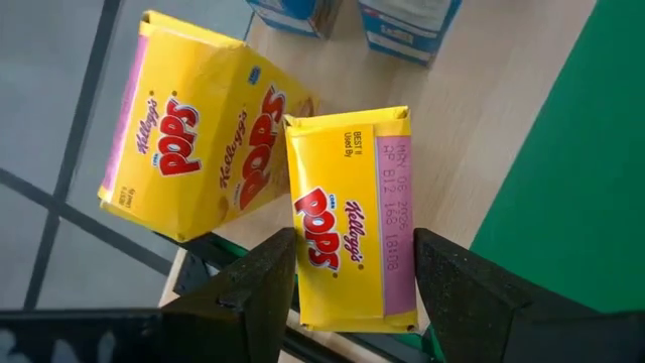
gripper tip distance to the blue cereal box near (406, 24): 98 millimetres
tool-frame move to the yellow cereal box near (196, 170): left by 54 millimetres, up by 22 millimetres, forward by 9 millimetres
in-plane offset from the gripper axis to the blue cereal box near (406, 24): right by 25 millimetres, up by 73 millimetres
